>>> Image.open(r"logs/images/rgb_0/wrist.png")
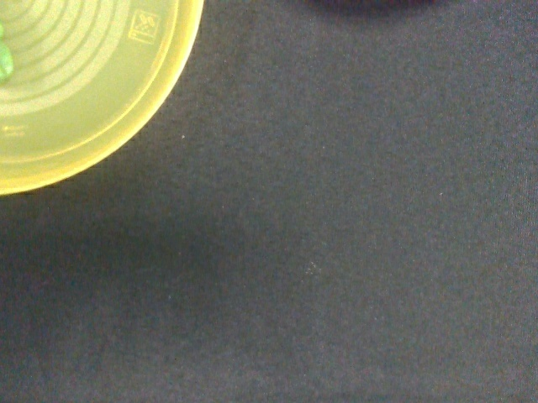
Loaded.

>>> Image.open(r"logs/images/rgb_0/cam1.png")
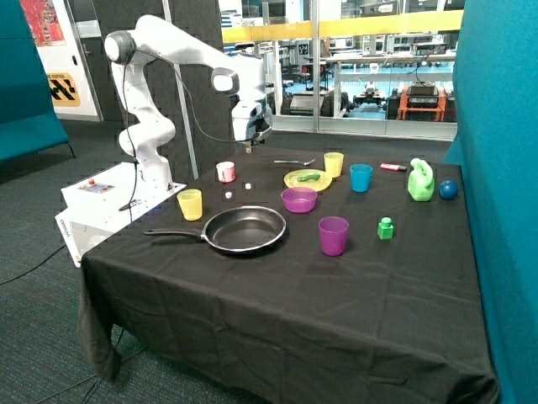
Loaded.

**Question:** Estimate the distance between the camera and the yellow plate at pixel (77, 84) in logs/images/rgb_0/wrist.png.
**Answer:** 22.5 cm

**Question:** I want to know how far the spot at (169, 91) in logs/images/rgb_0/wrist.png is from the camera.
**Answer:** 21.0 cm

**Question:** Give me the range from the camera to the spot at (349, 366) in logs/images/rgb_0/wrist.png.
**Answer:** 22.7 cm

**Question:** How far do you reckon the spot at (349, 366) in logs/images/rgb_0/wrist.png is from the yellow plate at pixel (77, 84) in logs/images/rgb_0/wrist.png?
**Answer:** 17.2 cm

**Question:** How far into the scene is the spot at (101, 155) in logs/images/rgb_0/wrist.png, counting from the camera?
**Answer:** 21.4 cm

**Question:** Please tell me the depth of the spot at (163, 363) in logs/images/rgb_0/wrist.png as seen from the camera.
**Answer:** 22.8 cm

